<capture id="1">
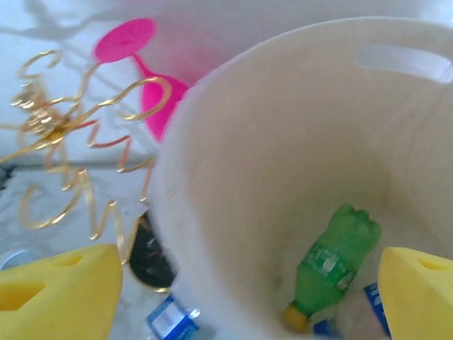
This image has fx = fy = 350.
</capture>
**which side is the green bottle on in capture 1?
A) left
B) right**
B) right

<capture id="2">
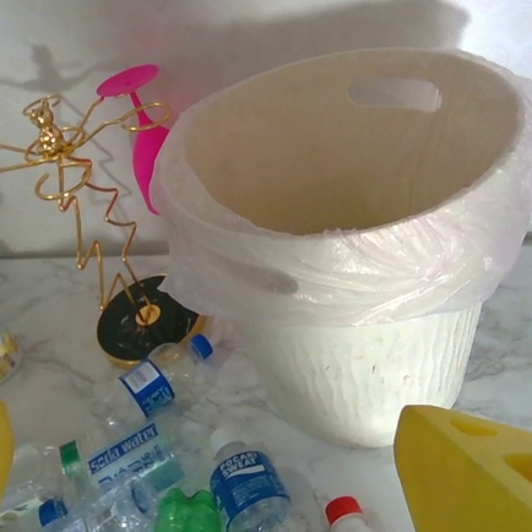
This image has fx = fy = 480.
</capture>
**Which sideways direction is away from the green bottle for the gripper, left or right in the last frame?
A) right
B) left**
A) right

